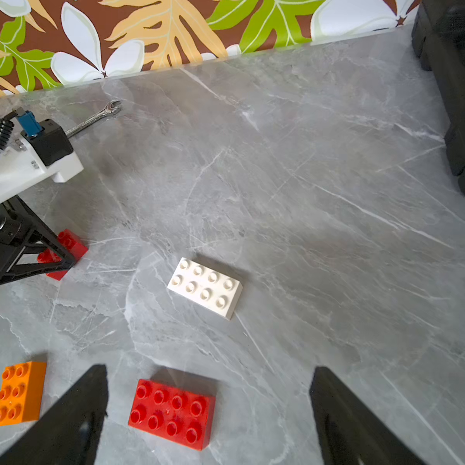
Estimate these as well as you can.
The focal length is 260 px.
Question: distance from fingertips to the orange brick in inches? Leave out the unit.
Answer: 9.9

